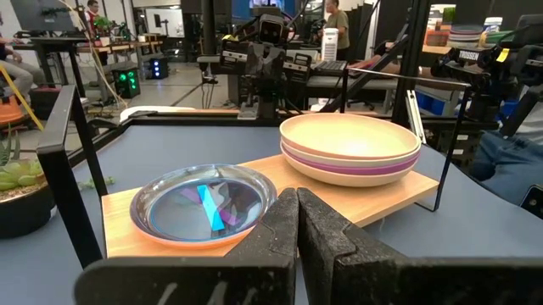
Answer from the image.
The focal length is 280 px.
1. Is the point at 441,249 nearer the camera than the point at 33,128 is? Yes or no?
yes
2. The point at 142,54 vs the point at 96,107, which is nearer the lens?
The point at 96,107 is nearer.
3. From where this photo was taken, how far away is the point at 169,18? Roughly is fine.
About 4.3 m from the camera.
